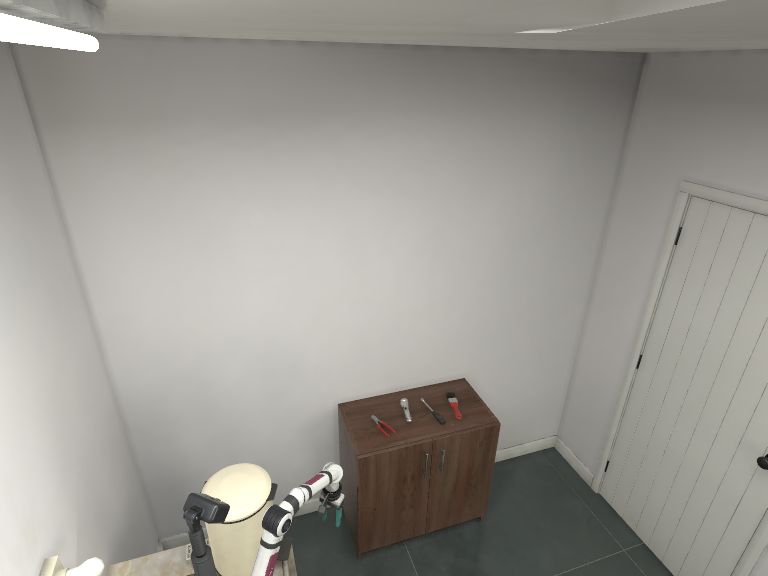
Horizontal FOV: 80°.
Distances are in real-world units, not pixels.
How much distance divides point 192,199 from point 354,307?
91.7 centimetres

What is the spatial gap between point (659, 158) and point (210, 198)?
2152 millimetres

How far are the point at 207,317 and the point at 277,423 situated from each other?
754mm

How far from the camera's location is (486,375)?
285.9 cm

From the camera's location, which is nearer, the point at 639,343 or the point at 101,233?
the point at 101,233

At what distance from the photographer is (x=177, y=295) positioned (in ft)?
6.640

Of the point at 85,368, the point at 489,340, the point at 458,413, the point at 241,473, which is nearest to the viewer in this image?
the point at 241,473

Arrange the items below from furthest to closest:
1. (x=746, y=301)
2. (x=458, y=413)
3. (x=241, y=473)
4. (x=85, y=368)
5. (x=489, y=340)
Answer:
1. (x=489, y=340)
2. (x=458, y=413)
3. (x=746, y=301)
4. (x=85, y=368)
5. (x=241, y=473)

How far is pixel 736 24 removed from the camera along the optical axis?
948 mm

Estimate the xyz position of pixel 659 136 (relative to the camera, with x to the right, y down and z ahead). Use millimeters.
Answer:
(1368, -752, 2260)

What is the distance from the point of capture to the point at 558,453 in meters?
3.319

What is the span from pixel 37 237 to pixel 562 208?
237.2 cm

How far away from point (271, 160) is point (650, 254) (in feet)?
6.461

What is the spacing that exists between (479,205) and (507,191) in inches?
6.59

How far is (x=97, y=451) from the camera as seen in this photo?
181.2 centimetres

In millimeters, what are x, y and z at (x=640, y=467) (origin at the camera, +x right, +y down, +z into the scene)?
(1489, 1042, 2642)

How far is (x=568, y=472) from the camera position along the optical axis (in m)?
3.162

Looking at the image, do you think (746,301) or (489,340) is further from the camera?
(489,340)

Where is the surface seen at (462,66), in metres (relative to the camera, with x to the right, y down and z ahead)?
(0.346, -0.976, 2.005)

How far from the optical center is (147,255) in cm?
191.3

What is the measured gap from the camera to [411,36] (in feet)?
4.738

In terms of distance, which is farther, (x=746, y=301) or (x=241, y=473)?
(x=746, y=301)

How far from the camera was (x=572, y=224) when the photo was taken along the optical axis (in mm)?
2574
